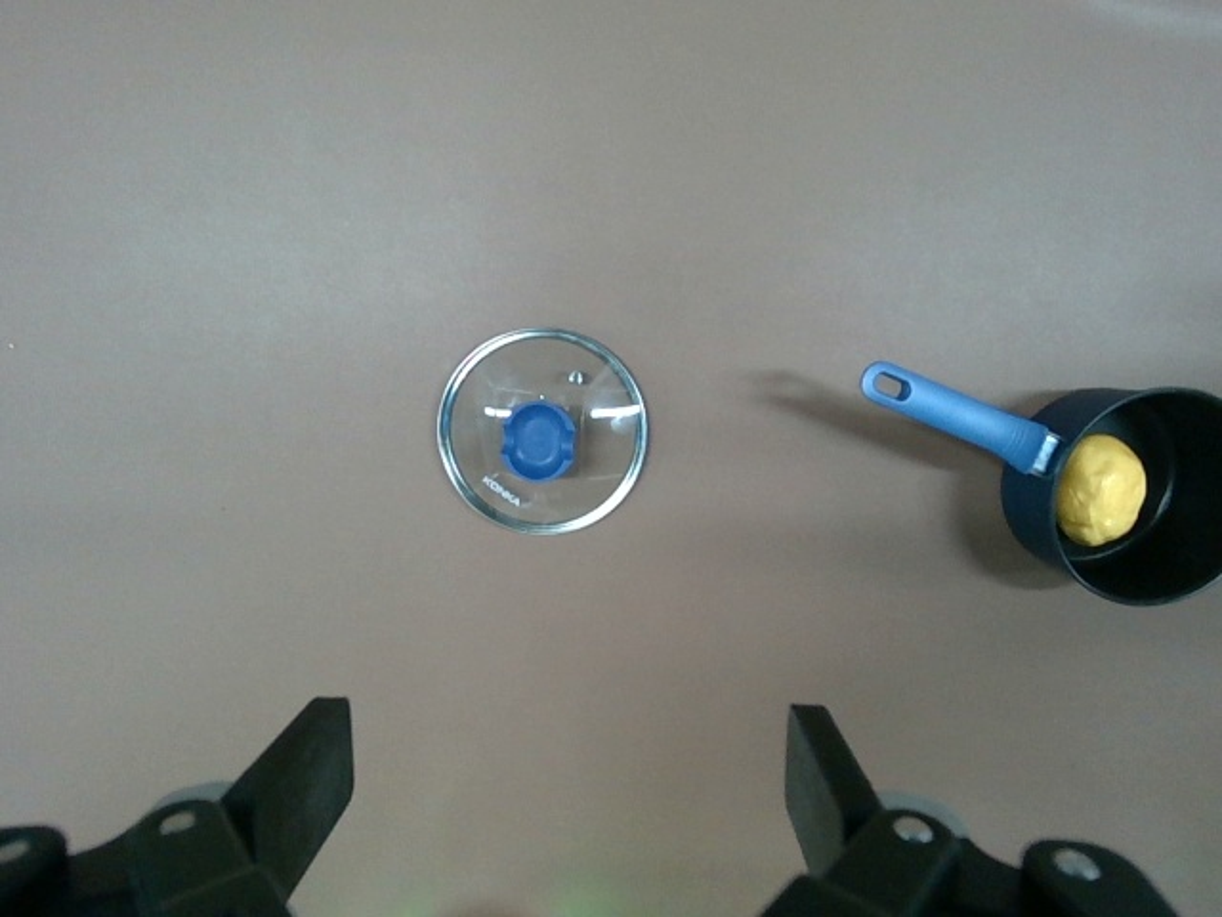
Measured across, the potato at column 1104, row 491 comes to 7.0 centimeters.
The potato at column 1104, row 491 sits 57.7 centimeters from the camera.
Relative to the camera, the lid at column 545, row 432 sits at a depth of 56.3 centimeters.
